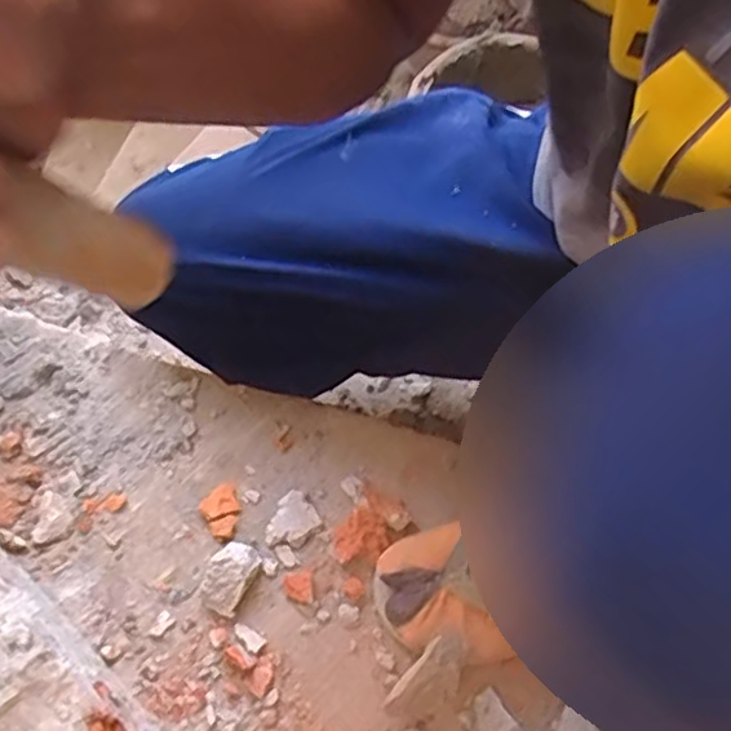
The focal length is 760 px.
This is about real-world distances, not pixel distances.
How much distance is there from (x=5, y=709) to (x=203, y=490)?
207 millimetres

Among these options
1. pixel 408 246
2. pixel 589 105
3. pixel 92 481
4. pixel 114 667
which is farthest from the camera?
pixel 92 481

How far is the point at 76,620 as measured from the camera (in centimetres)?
57.7

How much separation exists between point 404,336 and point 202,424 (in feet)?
0.620

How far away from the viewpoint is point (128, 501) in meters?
0.620

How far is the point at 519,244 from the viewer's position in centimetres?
48.7

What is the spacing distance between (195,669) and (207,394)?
0.217 m

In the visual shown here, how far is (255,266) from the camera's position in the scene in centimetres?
53.2

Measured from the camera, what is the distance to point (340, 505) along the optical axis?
61.3 centimetres

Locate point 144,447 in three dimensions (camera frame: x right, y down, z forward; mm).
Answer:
(-185, 68, 635)

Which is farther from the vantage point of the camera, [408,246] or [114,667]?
[114,667]

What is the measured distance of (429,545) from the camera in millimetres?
567

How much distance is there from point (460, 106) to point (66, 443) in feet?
1.370

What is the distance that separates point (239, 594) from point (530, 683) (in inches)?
8.98

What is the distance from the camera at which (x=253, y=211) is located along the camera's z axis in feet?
1.801

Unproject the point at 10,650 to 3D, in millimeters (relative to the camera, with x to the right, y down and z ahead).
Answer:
(-223, 179, 480)

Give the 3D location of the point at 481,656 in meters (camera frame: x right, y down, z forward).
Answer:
(0.085, 0.214, 0.560)

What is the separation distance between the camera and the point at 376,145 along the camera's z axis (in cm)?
54.9

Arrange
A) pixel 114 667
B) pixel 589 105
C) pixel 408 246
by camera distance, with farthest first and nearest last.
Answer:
1. pixel 114 667
2. pixel 408 246
3. pixel 589 105

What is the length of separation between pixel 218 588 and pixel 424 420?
297 mm

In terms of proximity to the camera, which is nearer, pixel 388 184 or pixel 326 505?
pixel 388 184

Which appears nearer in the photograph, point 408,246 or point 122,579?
point 408,246

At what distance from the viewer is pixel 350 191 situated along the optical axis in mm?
537
